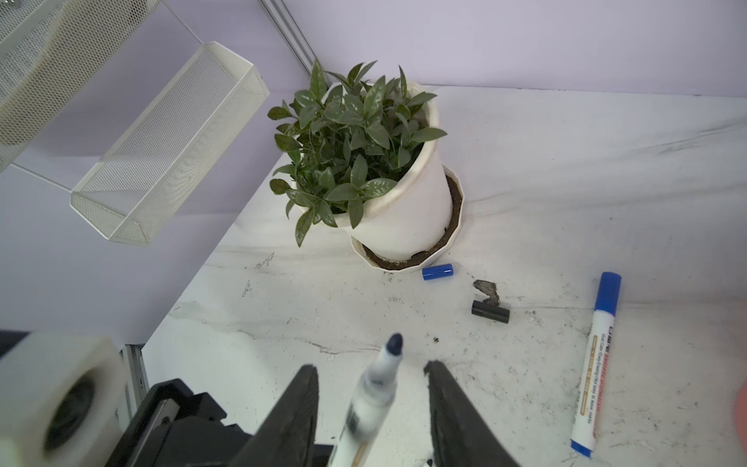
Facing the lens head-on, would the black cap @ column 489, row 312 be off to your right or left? left
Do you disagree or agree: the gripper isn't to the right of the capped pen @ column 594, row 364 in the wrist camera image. agree
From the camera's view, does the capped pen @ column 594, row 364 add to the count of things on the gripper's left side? no
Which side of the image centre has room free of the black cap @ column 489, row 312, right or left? left
